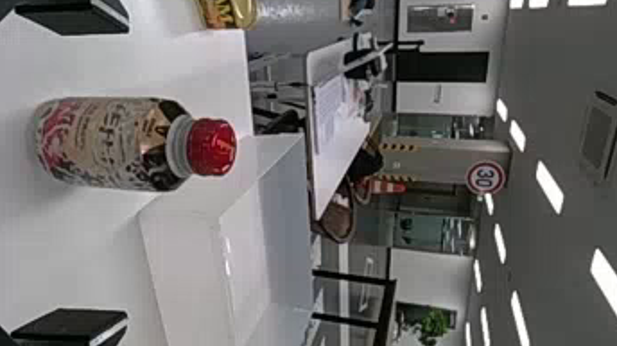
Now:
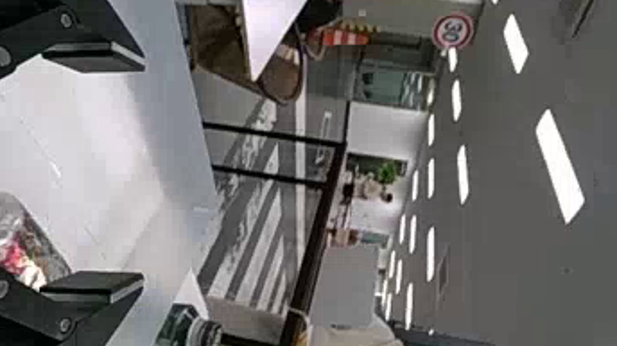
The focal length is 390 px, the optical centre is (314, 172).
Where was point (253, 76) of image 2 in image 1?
[317, 215]
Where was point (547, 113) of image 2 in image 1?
[598, 253]
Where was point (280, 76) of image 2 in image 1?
[335, 218]
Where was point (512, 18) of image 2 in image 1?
[541, 164]
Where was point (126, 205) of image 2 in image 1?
[253, 298]
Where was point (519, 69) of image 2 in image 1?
[558, 209]
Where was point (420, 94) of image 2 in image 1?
[461, 238]
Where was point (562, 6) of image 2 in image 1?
[586, 152]
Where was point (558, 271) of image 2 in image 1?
out of view
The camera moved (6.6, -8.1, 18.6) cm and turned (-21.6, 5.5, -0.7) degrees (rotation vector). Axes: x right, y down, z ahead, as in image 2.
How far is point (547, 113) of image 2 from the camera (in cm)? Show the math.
In image 1: (598, 253)
Lens distortion: small
Without the rotation = (598, 253) rotated by (21.6, -5.5, 0.7) degrees = (542, 107)
Parallax in y = 107 - 113 = -6 px, too small to triangulate
Depth ~ 384.0 cm
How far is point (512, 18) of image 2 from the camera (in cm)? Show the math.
In image 1: (541, 164)
Lens distortion: small
Without the rotation = (541, 164) rotated by (21.6, -5.5, 0.7) degrees = (510, 16)
Parallax in x = 510 - 512 = -2 px, too small to triangulate
Depth ~ 546.8 cm
